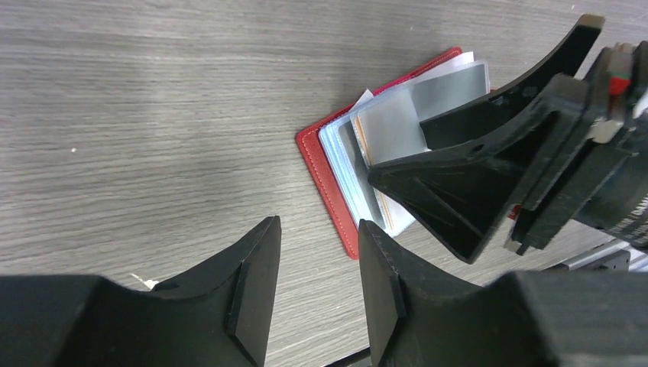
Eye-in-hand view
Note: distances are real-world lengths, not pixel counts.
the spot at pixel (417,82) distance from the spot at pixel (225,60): 13.9 cm
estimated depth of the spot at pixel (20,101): 14.5 cm
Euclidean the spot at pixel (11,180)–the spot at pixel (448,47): 28.7 cm
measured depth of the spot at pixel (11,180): 14.8 cm
